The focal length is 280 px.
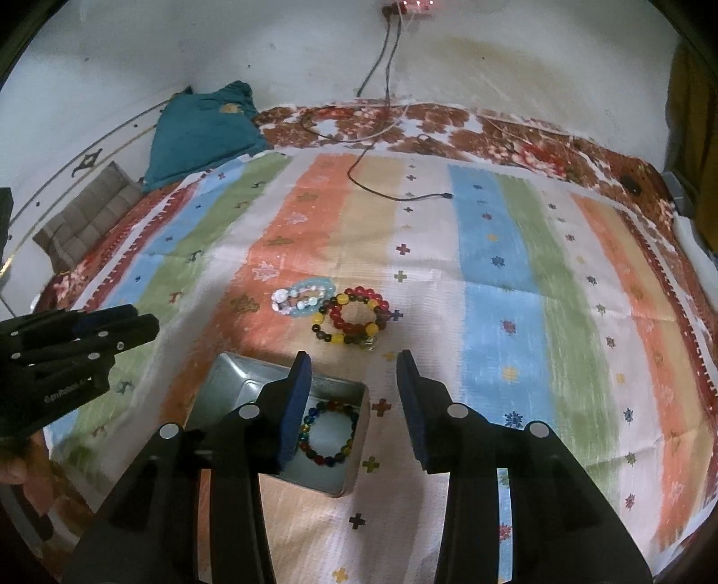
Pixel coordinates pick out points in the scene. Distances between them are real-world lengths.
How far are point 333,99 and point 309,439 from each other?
1040mm

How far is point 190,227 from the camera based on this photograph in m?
0.474

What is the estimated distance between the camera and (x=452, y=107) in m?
0.723

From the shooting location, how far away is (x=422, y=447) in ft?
0.229

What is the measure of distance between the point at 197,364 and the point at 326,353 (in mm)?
153

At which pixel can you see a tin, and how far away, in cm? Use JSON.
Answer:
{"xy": [251, 373], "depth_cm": 24.4}

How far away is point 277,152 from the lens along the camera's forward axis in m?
0.653

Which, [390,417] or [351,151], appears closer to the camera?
[390,417]

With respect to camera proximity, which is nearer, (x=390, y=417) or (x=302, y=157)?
(x=390, y=417)

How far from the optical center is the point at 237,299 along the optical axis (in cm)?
34.2

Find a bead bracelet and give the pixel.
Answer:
(329, 433)

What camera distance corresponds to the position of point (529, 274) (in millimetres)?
346

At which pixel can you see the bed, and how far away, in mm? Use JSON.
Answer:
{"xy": [493, 292], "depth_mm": 323}

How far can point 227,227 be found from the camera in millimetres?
451

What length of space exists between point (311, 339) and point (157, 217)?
534 millimetres

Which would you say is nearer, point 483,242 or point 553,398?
point 553,398

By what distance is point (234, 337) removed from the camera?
302mm

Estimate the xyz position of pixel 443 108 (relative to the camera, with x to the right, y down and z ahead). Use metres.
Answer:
(0.278, -0.605, 0.724)

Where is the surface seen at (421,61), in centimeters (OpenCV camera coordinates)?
(20.8, -76.4, 64.9)

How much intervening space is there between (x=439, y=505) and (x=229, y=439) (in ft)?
0.692

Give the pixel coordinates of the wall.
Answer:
(292, 53)
